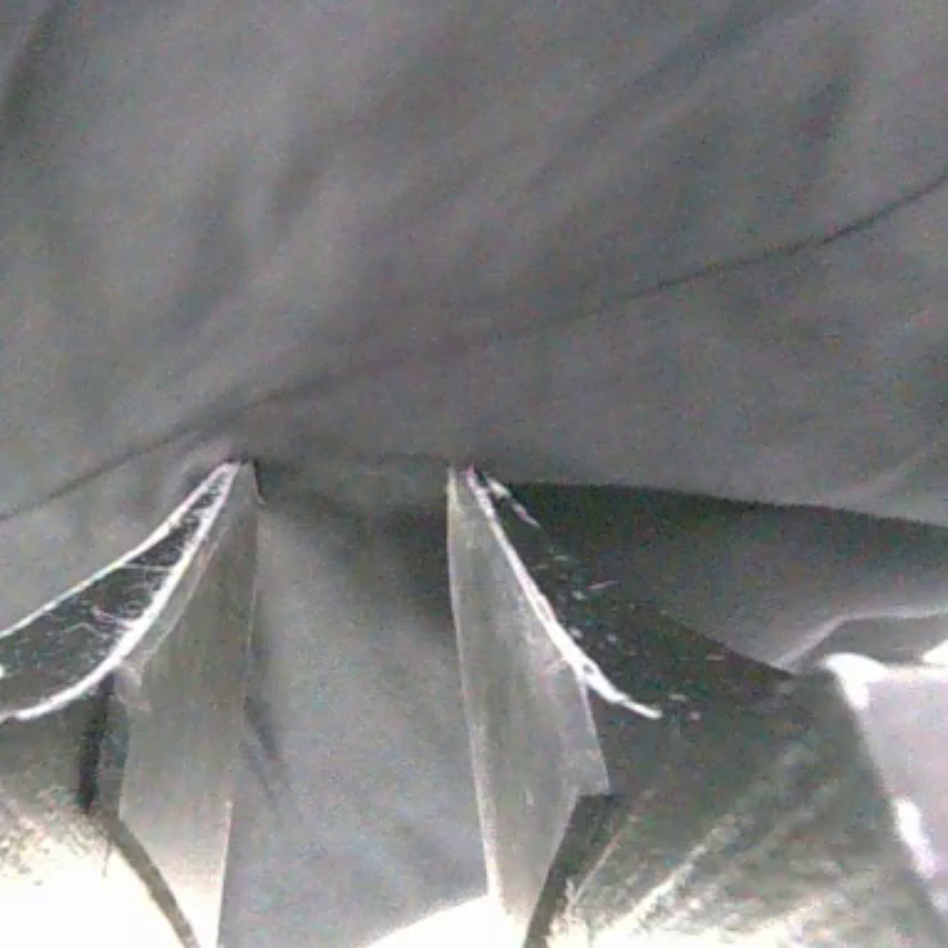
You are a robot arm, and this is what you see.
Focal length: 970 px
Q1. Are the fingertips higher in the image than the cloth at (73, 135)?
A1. no

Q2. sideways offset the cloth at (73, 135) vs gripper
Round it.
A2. 0.04 meters to the left

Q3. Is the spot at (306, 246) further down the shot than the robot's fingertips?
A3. no

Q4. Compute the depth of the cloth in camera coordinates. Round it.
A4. approx. 0.13 meters

